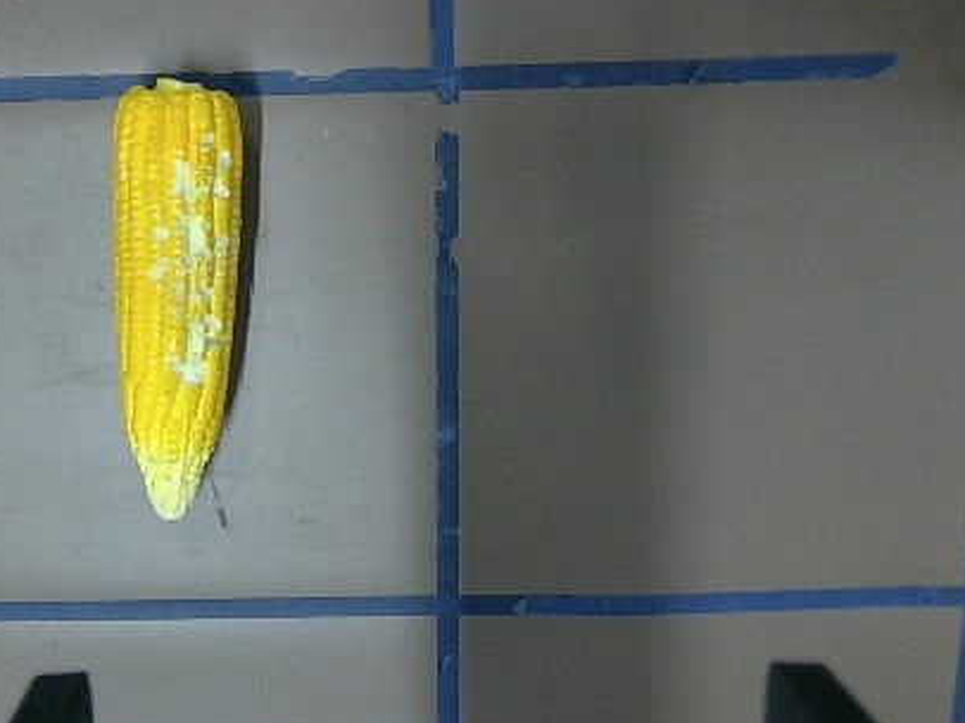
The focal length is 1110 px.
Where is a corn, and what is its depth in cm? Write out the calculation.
Position in the image: (177, 181)
Endpoints: (171, 519), (180, 82)
Apparent span = sqrt((180 - 171)**2 + (519 - 82)**2) = 437 px
True span ~ 18.3 cm
Depth = focal length * true span / apparent span = 1110 * 18.3 / 437 = 46.5 cm
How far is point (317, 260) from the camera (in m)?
0.480
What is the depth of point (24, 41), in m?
0.460
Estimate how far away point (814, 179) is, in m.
0.467
